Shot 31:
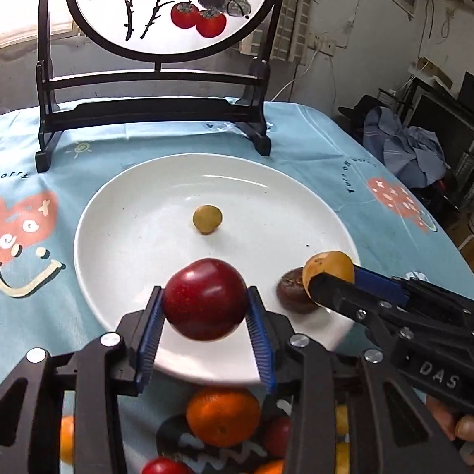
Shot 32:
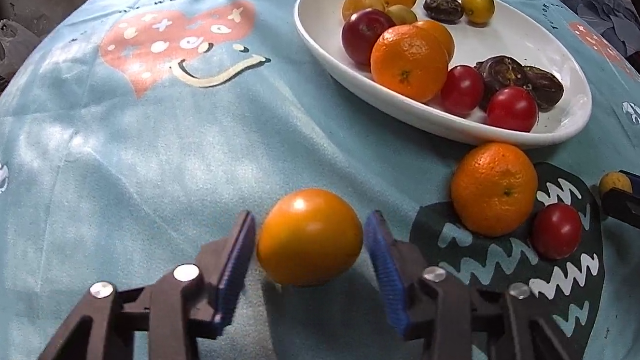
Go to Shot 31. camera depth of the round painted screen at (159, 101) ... 14.2 inches
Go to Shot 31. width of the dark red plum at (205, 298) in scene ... 1.5 inches
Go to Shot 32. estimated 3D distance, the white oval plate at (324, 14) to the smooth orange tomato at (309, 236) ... 7.8 inches
